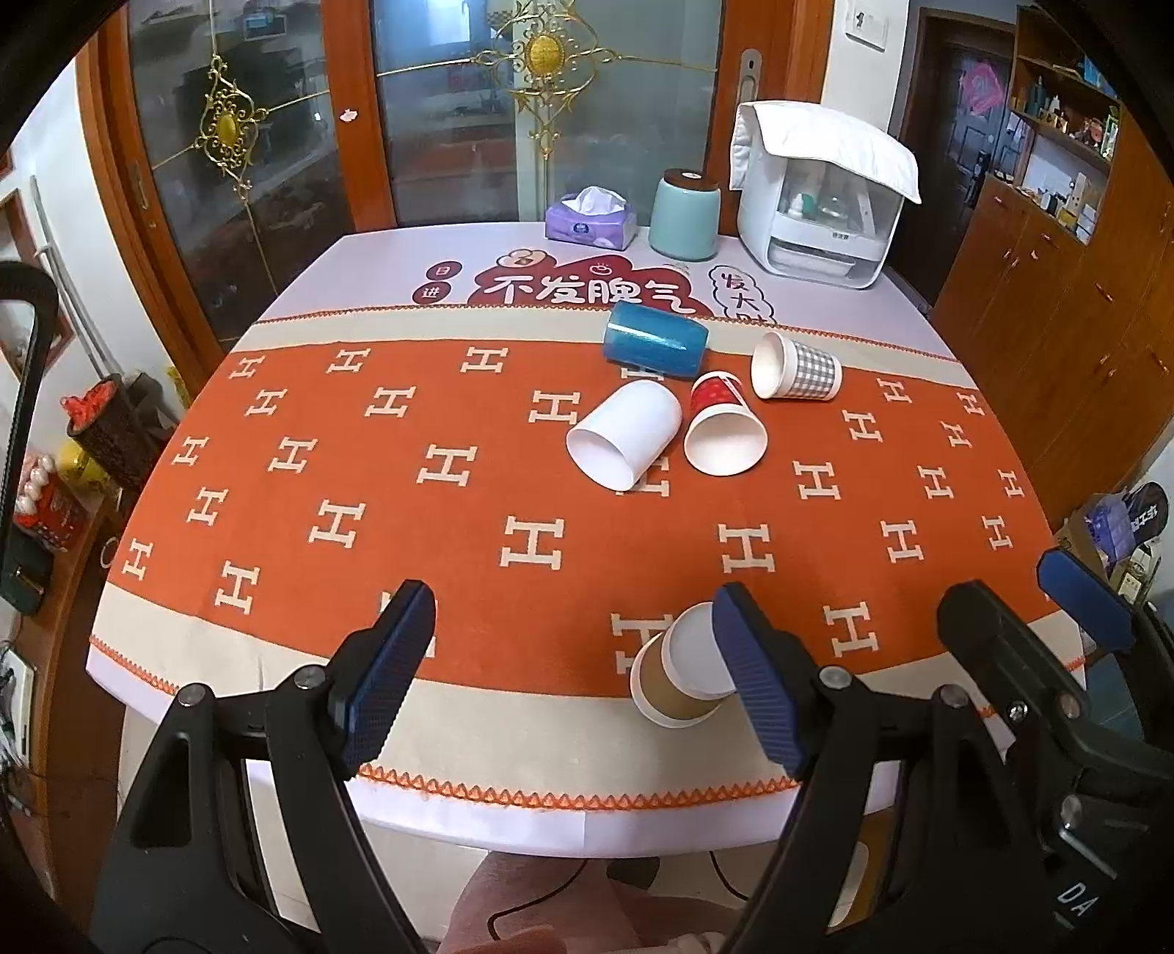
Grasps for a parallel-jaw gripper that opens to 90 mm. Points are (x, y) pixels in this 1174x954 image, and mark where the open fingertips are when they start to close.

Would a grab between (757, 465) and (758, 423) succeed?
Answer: Yes

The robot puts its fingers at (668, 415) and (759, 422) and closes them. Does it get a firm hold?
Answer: Yes

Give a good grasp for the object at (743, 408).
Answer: [[671, 393], [754, 404]]

